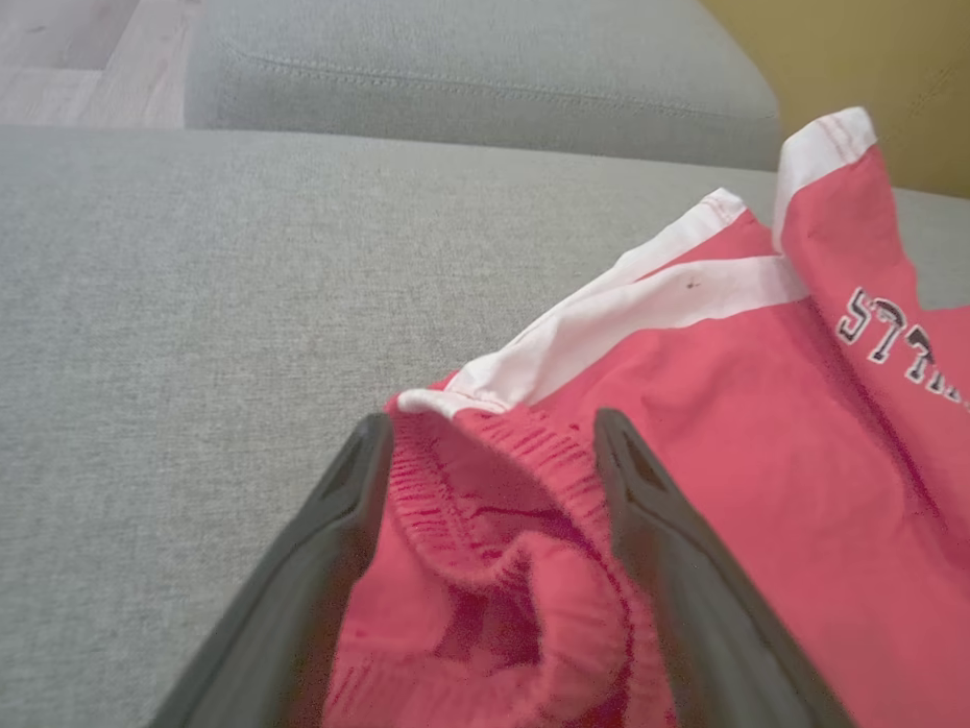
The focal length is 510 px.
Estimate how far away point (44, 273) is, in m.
0.172
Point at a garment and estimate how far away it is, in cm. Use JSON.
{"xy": [872, 465], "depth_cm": 15.9}
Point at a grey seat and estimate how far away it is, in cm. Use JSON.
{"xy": [585, 69], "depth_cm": 42.3}
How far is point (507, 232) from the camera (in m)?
0.230
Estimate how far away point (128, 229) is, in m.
0.191
